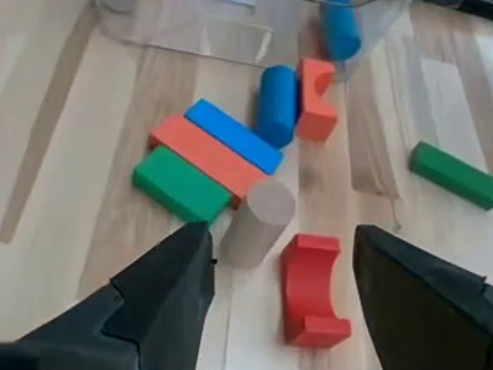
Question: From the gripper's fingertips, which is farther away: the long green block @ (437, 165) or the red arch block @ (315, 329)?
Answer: long green block

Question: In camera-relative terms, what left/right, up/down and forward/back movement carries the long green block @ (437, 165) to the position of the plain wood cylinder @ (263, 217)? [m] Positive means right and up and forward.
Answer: -0.145, -0.027, -0.123

